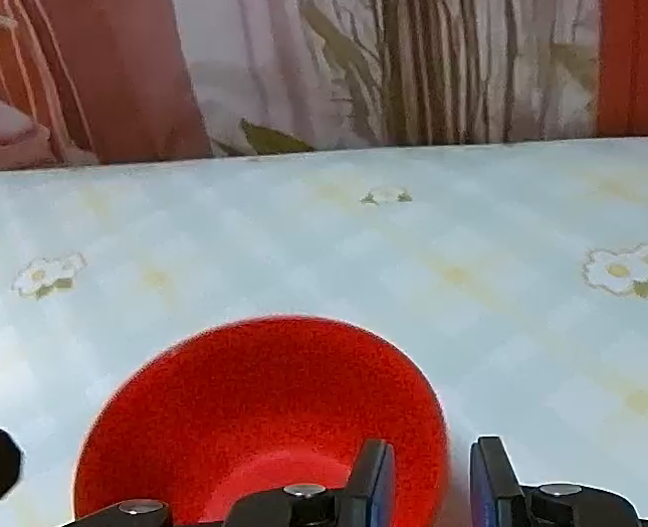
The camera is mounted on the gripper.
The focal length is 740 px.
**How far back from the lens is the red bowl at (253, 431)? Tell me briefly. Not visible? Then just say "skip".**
276 millimeters from the camera.

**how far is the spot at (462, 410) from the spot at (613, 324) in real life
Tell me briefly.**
Straight line: 80 millimeters.

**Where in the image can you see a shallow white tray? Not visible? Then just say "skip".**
skip

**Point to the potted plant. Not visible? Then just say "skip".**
skip

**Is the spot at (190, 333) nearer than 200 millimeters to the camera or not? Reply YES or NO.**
NO

